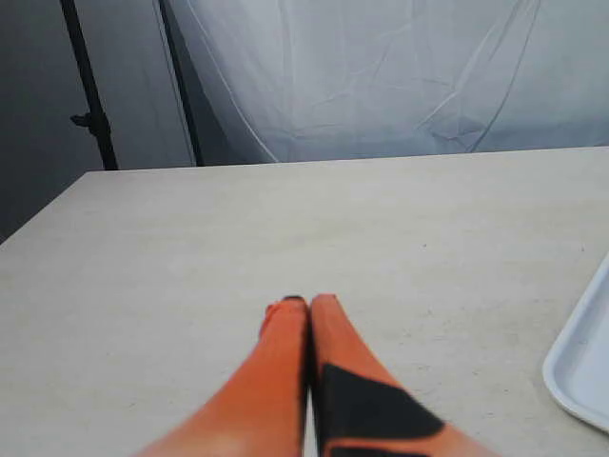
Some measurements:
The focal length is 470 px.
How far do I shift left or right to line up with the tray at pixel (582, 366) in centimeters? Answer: Right: 20.4 cm
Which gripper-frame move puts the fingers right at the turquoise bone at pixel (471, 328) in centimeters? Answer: I can't see the turquoise bone here.
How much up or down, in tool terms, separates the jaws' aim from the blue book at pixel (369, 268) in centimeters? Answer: I'd need a view that shows the blue book, and this one doesn't.
